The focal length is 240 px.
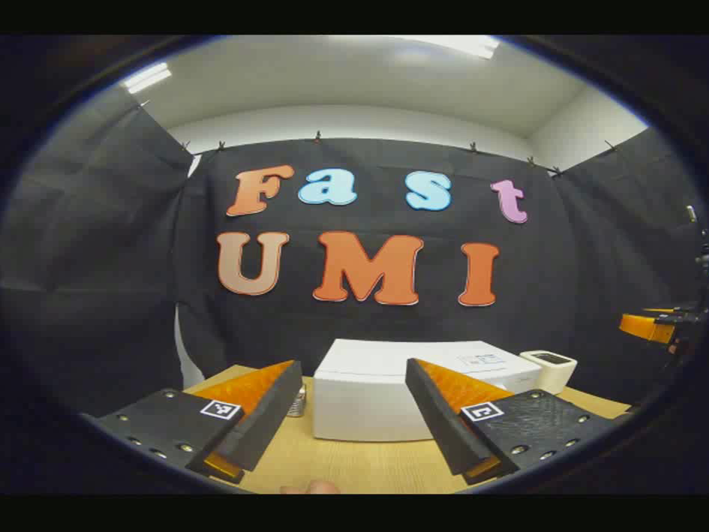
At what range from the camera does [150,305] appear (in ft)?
2.39

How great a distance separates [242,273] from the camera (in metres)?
0.87

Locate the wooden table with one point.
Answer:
(354, 464)

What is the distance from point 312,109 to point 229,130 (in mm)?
683

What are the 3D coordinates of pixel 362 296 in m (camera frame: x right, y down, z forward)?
(0.027, 0.121, 0.843)

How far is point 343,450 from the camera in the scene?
1.176 ft

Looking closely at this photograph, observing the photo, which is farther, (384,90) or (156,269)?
(384,90)

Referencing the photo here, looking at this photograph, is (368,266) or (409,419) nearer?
(409,419)

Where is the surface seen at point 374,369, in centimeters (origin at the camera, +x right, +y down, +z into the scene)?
(3.9, 22.7, 42.4)

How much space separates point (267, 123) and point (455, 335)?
1967 millimetres

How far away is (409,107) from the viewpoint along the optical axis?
5.180ft

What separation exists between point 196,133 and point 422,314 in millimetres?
2268

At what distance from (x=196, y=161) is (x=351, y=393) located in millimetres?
1495

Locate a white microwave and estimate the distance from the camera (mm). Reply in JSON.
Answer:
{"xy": [384, 404], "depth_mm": 370}

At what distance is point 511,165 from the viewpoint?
96.7cm

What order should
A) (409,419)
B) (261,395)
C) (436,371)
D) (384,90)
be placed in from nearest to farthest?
(261,395)
(436,371)
(409,419)
(384,90)

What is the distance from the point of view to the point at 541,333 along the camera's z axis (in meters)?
0.79

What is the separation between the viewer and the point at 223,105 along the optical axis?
4.739 ft

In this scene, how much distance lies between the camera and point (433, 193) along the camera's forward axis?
0.92 m
